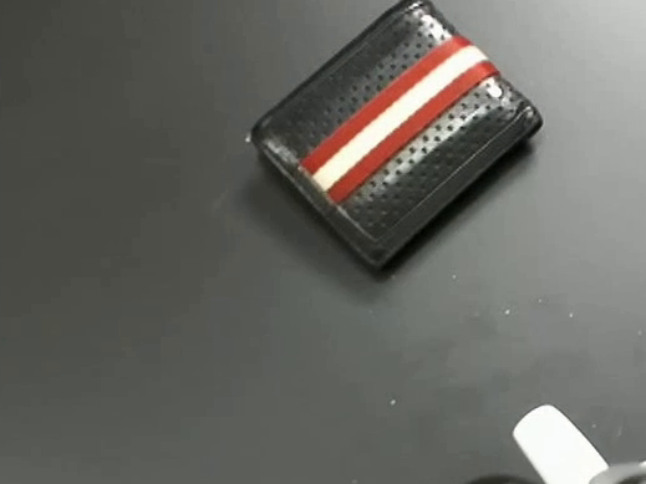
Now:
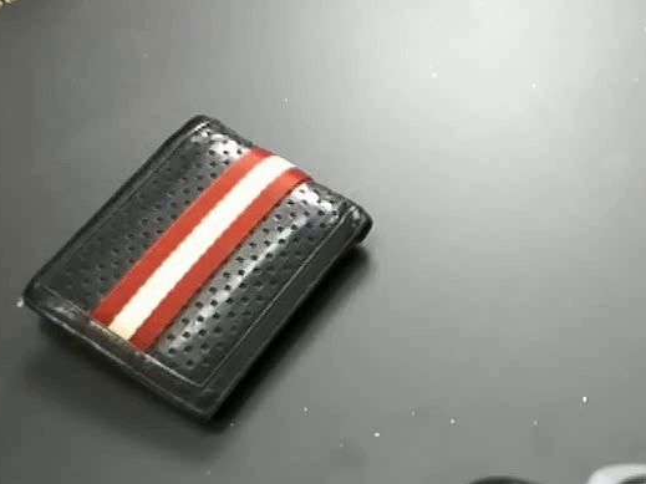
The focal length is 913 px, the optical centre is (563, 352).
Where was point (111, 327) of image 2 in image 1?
[314, 176]
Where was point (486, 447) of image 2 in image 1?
[592, 345]
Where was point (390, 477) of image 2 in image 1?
[511, 350]
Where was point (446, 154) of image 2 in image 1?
[622, 67]
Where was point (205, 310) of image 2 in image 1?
[390, 177]
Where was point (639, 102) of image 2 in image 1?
out of view
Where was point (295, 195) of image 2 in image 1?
[481, 88]
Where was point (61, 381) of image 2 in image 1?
[270, 209]
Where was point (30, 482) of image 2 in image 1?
[236, 287]
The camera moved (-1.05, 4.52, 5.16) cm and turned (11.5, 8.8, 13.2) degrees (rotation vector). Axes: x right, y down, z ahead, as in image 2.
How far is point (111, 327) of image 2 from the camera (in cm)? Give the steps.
Same point in image 1: (314, 176)
Lens distortion: small
Without the rotation = (314, 176) rotated by (-11.5, -8.8, -13.2) degrees = (146, 436)
Parallax in y = 436 - 327 = 109 px
Pixels from centre = 436 - 352 = 84 px
Depth = (focal length · move down - pixels from centre · move ahead) / parallax = (913 · 4.52 - 84 · 5.16) / 109 = (4126.76 - 433.44) / 109 = 3693.32 / 109 = 33.9 cm
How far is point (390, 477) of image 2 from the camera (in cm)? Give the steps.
Same point in image 1: (511, 350)
Lens distortion: small
Without the rotation = (511, 350) rotated by (-11.5, -8.8, -13.2) degrees = (389, 566)
Parallax in y = 566 - 477 = 89 px
Pixels from centre = 566 - 352 = 214 px
Depth = (focal length · move down - pixels from centre · move ahead) / parallax = (913 · 4.52 - 214 · 5.16) / 89 = (4126.76 - 1104.24) / 89 = 3022.52 / 89 = 34.0 cm
